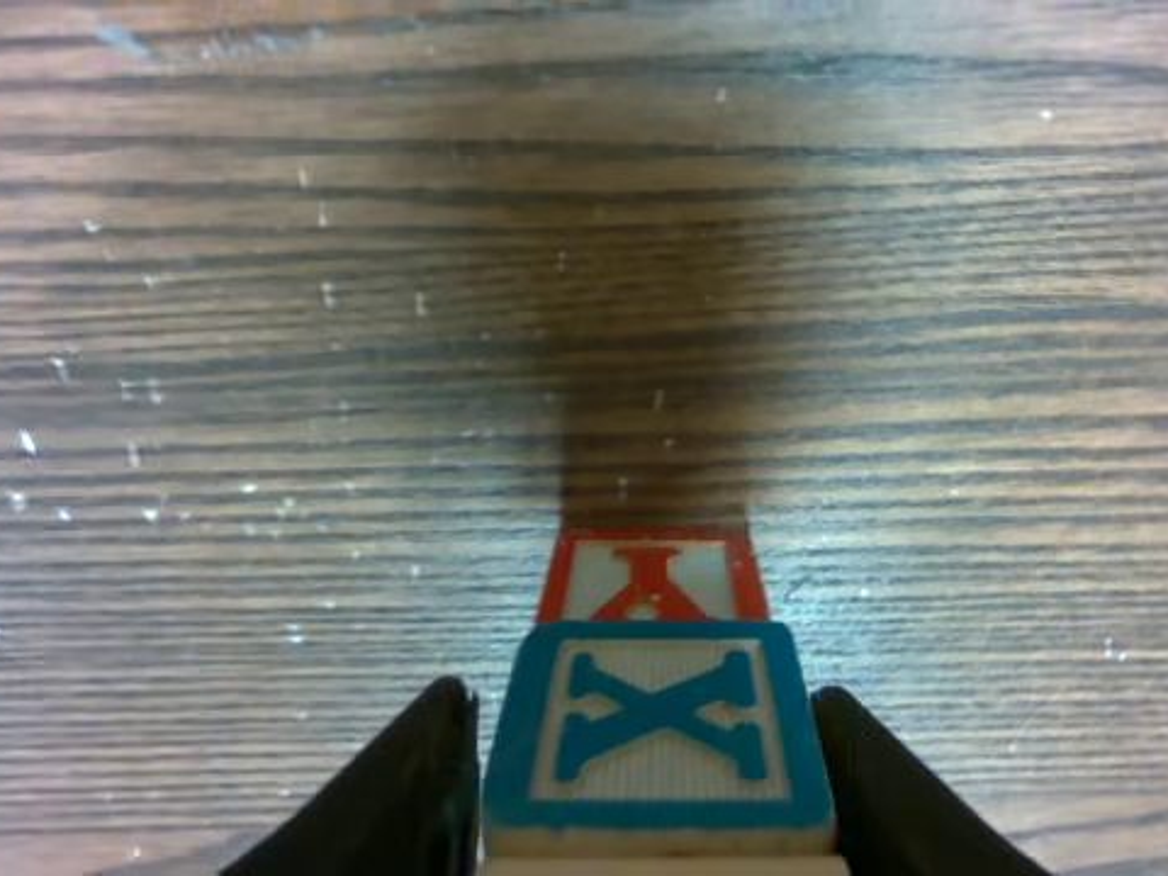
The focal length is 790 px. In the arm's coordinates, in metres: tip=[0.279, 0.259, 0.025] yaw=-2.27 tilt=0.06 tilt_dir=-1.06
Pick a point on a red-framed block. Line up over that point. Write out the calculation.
Red-framed block: pixel (626, 573)
Where the gripper would land: (655, 578)
Error right in the image ≈ -0.003 m
Error up in the image ≈ 0.009 m
Image right, in the arm's axes = (cos(yaw), sin(yaw)) = (cos(-2.27), sin(-2.27)) = (-0.644, -0.765)
Image up, in the arm's axes = (-sin(yaw), cos(yaw)) = (0.765, -0.644)
Move = error right * image right + error up * image up = -0.003 * (-0.644, -0.765) + 0.009 * (0.765, -0.644) = (0.009, -0.004) m
New position = tip + move = (0.279, 0.259) + (0.009, -0.004) = (0.288, 0.255) m
Length of the move = sqrt(0.009^2 + (-0.004)^2) = 0.010 m
Already lined up (within 0.02 m)? 0.010 < 0.02, so yes
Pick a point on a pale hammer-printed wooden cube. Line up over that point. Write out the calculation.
Pale hammer-printed wooden cube: pixel (658, 757)
Where the gripper would land: (655, 578)
Error right in the image ≈ 0.000 m
Error up in the image ≈ 0.014 m (measured in the arm's xy plane; from this camera angle, the point appears below the landing spot)
Image right, in the arm's axes = (cos(yaw), sin(yaw)) = (cos(-2.27), sin(-2.27)) = (-0.644, -0.765)
Image up, in the arm's axes = (-sin(yaw), cos(yaw)) = (0.765, -0.644)
Move = error right * image right + error up * image up = 0.000 * (-0.644, -0.765) + 0.014 * (0.765, -0.644) = (0.011, -0.009) m
New position = tip + move = (0.279, 0.259) + (0.011, -0.009) = (0.290, 0.250) m
Length of the move = sqrt(0.011^2 + (-0.009)^2) = 0.014 m
Already lined up (within 0.02 m)? 0.014 < 0.02, so yes
